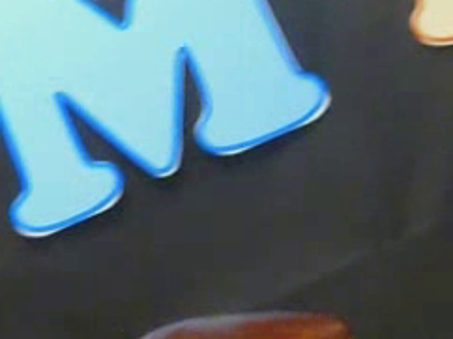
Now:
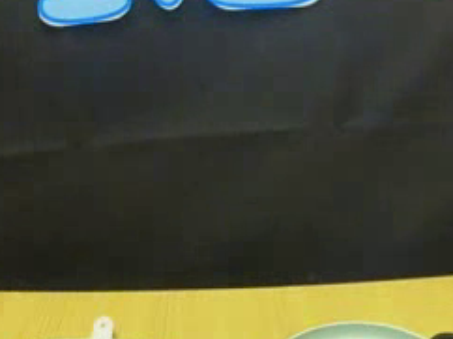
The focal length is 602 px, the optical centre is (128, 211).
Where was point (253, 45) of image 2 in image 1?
[275, 184]
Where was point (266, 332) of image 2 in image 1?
out of view
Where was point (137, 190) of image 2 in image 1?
out of view
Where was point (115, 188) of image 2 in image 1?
out of view
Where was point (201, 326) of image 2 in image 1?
out of view
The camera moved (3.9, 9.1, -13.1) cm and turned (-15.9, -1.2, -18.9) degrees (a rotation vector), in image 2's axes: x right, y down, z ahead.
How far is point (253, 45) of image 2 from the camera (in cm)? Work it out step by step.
Match in image 1: (275, 184)
Lens distortion: too large to triangulate
Depth by eye: about 69.0 cm
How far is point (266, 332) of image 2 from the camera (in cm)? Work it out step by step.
Match in image 1: out of view, so can't triangulate
Depth by eye: about 63.3 cm
